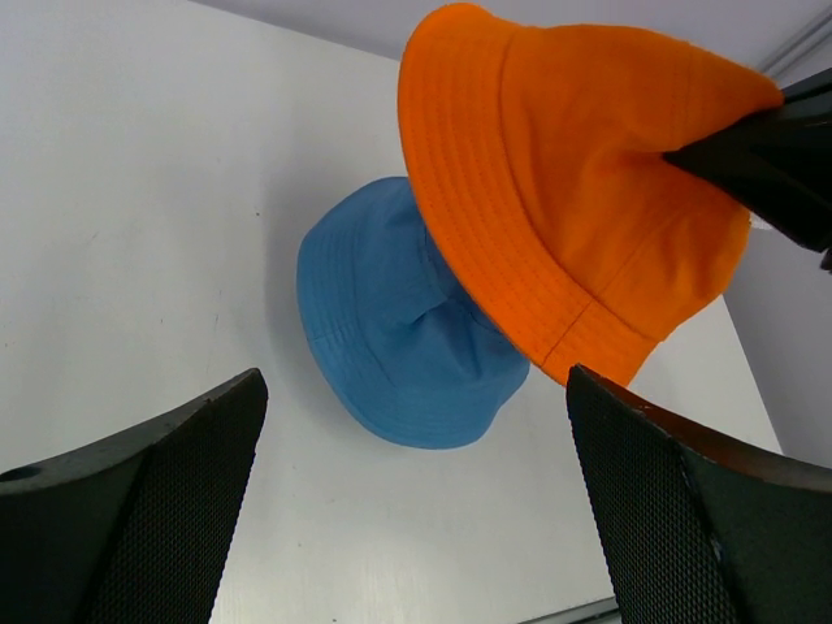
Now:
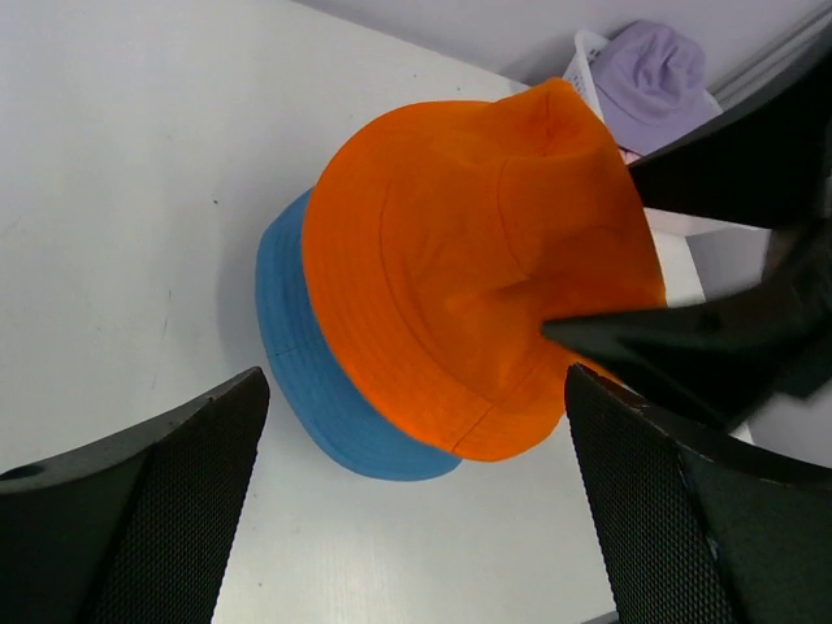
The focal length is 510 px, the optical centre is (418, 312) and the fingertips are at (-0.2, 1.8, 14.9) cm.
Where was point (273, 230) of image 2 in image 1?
[314, 234]
